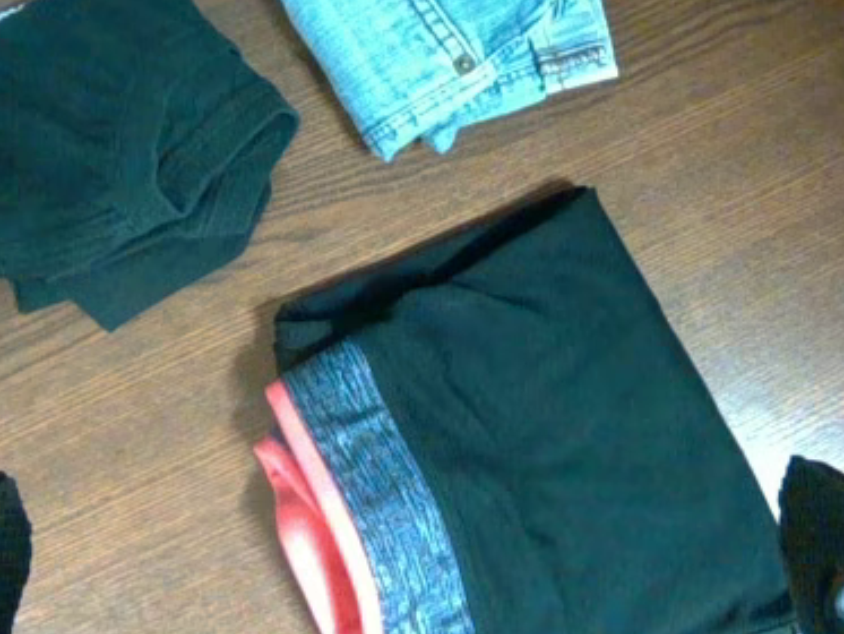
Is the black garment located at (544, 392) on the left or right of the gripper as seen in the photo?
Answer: right
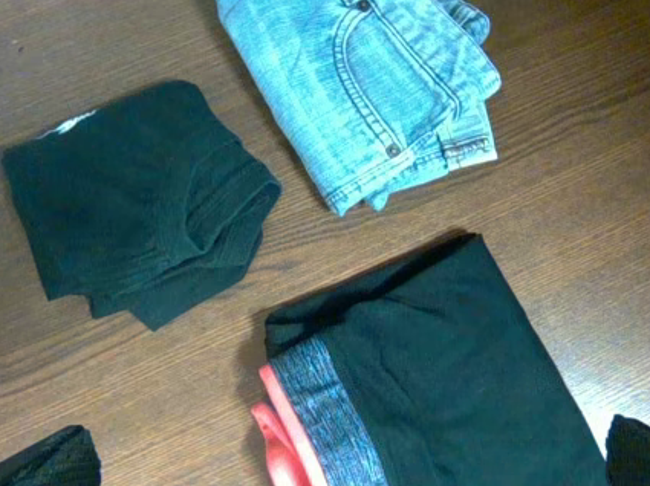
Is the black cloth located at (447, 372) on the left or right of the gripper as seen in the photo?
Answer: right
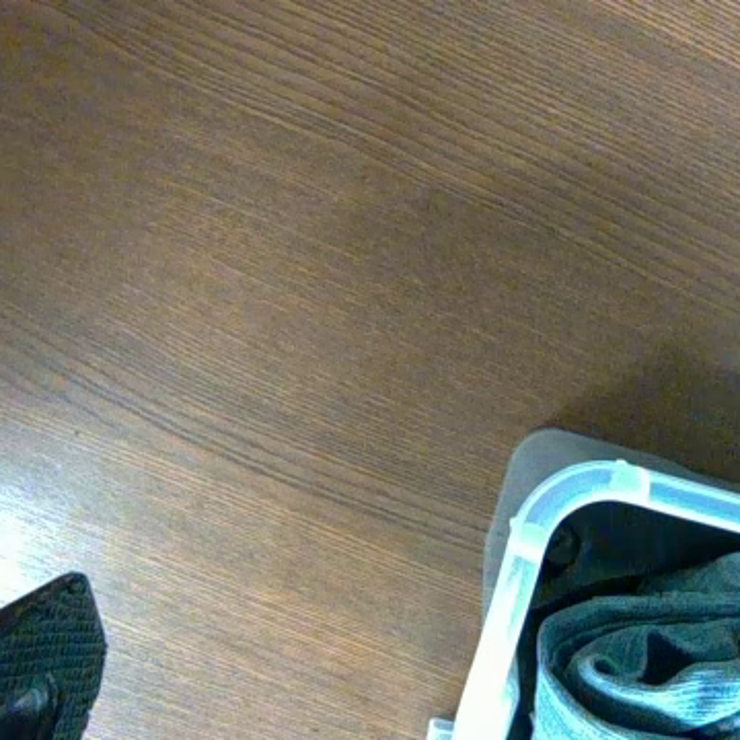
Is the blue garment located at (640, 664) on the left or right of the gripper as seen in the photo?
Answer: right
